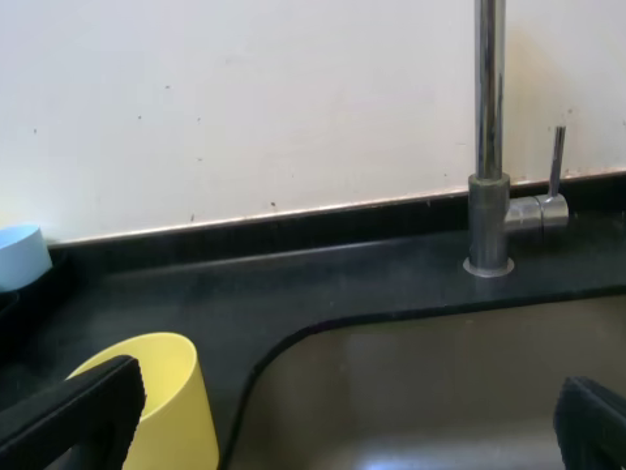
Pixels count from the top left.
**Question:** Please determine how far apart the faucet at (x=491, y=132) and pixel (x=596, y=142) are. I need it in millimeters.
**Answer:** 194mm

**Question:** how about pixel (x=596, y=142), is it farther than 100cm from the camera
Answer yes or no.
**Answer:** no

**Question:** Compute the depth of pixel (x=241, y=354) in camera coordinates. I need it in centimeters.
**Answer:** 38cm

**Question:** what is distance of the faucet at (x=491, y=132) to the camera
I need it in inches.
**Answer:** 14in

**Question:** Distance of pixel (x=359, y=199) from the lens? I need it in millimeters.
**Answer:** 511mm

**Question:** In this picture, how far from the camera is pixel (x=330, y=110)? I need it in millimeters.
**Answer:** 473mm

